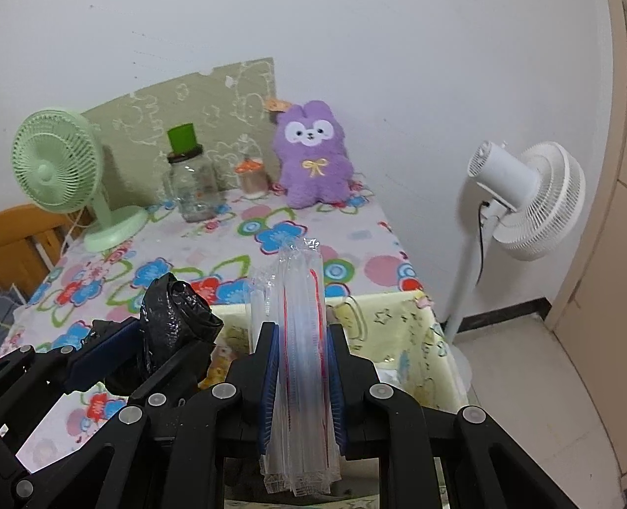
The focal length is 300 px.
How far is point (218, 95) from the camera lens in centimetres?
55.8

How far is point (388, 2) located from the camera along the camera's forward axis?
0.46 meters

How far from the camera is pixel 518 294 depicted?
1.05 metres

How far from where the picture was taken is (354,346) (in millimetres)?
245

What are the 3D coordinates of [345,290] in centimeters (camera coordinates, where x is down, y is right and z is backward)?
(4.4, 4.0, -37.6)

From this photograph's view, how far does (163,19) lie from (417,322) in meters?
0.70

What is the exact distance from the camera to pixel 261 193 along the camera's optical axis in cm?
62.0

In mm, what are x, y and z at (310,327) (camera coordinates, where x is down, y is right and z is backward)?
(28, -1, -114)

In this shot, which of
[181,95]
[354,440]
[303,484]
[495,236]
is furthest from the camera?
[495,236]

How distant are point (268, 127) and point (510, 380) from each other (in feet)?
3.88

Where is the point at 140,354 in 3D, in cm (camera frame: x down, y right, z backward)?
(5.1, -8.7, -13.0)

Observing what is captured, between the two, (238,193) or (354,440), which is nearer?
(354,440)

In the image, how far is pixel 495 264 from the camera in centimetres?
94.0

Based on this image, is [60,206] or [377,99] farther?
[377,99]

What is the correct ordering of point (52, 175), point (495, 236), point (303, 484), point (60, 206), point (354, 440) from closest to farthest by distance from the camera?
point (354, 440) < point (303, 484) < point (52, 175) < point (60, 206) < point (495, 236)

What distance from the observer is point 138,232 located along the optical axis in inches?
22.48

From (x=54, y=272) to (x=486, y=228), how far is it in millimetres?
973

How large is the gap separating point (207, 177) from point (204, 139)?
13.6 centimetres

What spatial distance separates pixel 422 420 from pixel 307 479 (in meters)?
0.07

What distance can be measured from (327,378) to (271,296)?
0.132 ft

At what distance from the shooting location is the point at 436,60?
1.772ft

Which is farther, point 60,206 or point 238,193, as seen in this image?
point 238,193

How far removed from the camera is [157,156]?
61.5 centimetres
